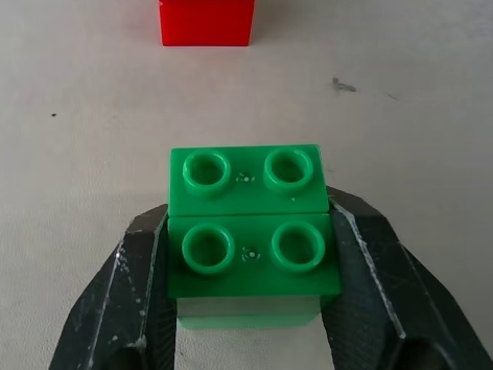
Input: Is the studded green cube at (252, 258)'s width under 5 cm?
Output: Yes.
